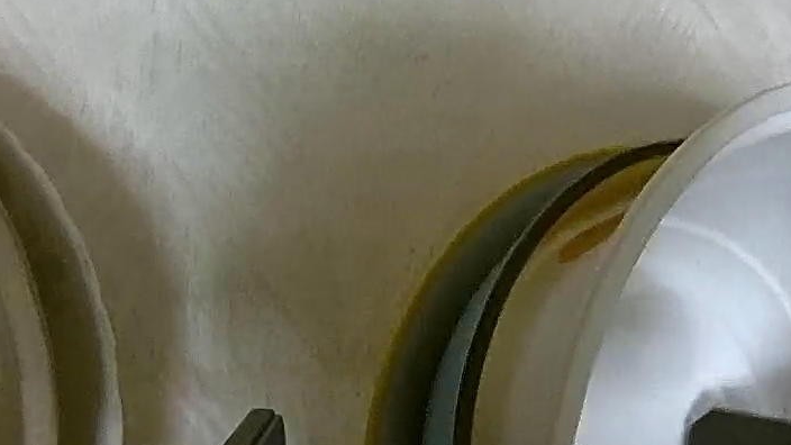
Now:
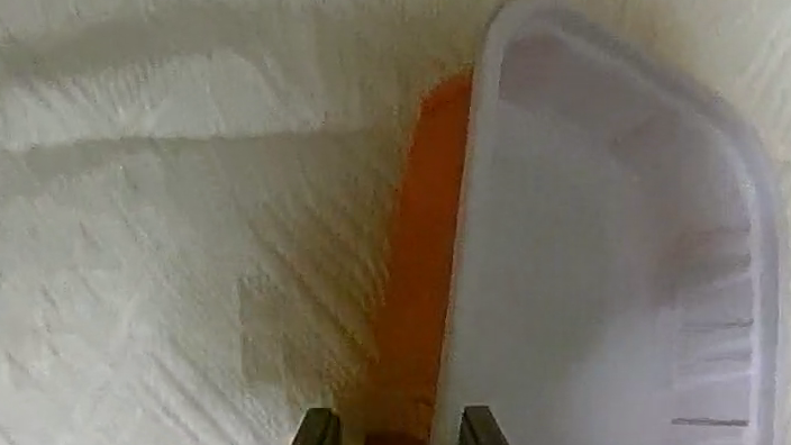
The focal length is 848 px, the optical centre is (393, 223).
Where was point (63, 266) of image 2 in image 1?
out of view
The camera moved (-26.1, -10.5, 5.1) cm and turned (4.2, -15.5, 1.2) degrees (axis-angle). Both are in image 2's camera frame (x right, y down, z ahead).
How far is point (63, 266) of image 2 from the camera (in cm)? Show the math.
Match in image 1: out of view, so can't triangulate
Depth ≈ 17.5 cm
